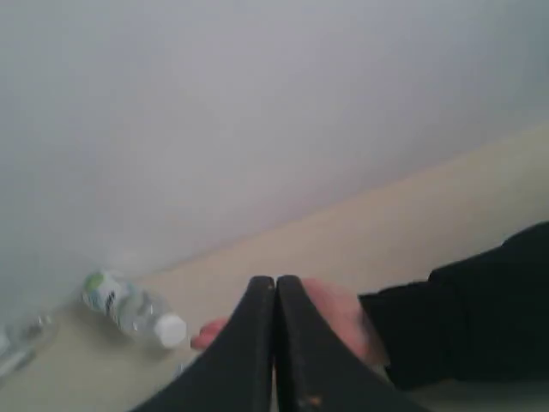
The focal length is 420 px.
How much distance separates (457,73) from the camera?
0.58 metres

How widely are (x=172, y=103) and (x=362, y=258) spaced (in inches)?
12.99

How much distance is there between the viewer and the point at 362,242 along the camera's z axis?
23.70 inches

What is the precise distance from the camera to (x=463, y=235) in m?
0.54

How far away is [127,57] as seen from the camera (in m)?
0.52

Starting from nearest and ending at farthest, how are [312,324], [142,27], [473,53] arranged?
1. [312,324]
2. [142,27]
3. [473,53]

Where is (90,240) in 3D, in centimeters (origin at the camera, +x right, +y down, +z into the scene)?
(-29.1, 8.2, 68.0)

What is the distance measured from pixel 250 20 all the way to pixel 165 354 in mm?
456

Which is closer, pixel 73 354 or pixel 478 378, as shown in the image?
pixel 478 378

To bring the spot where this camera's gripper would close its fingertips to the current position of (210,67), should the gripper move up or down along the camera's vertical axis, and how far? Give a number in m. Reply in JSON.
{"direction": "up", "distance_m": 0.188}

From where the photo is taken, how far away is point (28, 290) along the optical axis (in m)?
0.73

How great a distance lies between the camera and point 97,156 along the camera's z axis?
595mm

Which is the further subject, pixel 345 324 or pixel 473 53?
pixel 473 53

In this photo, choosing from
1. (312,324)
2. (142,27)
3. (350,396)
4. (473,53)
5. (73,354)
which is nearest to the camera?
(350,396)

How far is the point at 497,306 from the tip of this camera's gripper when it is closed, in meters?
0.28

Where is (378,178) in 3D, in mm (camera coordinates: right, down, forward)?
(168, -16, 672)

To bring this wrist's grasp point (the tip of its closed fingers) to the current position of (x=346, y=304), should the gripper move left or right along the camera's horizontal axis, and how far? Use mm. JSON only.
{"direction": "right", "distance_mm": 66}

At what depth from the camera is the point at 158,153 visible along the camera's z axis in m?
0.60

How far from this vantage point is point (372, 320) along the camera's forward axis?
0.36 m

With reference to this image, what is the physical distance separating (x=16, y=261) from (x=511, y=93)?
0.80 meters

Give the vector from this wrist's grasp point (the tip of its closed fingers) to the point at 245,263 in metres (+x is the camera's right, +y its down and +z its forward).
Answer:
(-0.042, 0.086, 0.547)

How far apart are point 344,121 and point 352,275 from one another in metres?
0.22

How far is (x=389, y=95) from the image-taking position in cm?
59.3

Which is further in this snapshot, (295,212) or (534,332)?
(295,212)

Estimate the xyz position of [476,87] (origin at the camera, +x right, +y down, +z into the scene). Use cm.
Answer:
(28.7, -14.3, 60.1)

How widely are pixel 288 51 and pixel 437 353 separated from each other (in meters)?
0.38

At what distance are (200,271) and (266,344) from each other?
63.5 cm
